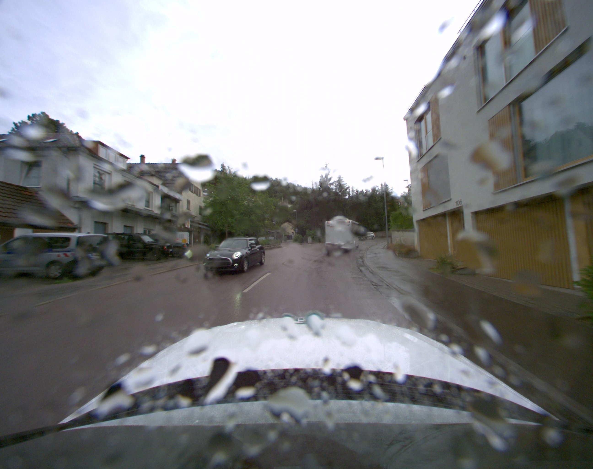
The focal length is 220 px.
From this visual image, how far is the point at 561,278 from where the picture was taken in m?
5.40

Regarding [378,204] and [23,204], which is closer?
[23,204]

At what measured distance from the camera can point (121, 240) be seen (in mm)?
14254

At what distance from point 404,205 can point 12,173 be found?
26859 millimetres

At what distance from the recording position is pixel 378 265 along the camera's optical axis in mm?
10728

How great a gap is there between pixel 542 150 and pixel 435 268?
4590 millimetres

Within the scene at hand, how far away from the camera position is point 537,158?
575 cm

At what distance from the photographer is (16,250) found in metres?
7.72

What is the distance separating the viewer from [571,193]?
5.18m

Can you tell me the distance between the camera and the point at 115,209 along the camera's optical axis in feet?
54.1

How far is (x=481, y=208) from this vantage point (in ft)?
25.0

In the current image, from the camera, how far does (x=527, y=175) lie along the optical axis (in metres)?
5.84

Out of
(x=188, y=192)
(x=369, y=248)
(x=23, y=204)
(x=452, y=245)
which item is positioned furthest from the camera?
(x=188, y=192)

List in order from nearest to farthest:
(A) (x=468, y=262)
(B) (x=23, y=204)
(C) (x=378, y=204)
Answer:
(A) (x=468, y=262) < (B) (x=23, y=204) < (C) (x=378, y=204)

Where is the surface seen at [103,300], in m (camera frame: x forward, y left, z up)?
(5.27, 4.67, -1.56)

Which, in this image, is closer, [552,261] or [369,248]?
[552,261]

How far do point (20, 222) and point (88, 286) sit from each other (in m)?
5.73

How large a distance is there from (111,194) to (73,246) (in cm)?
1041

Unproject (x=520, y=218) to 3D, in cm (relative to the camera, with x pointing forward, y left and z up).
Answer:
(642, -636, 43)

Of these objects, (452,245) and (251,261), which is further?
(452,245)

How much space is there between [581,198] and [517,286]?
240 centimetres

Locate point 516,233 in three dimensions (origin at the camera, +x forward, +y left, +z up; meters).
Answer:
(6.56, -6.39, -0.01)

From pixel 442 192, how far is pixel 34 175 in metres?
22.4
